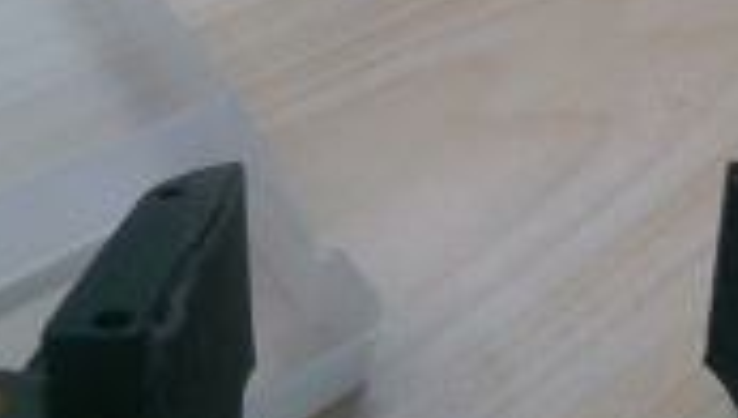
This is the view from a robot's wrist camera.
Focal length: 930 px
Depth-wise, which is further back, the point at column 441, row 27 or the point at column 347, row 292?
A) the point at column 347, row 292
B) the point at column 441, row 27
B) the point at column 441, row 27
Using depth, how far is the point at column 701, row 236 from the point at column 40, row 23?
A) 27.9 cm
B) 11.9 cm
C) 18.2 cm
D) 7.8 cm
B) 11.9 cm
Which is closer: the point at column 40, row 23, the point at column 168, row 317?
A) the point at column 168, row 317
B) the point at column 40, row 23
A) the point at column 168, row 317
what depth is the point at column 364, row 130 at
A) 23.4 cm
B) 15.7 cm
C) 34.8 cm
B) 15.7 cm
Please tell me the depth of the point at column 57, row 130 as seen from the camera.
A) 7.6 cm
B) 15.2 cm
B) 15.2 cm
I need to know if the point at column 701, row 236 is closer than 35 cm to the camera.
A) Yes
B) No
A) Yes
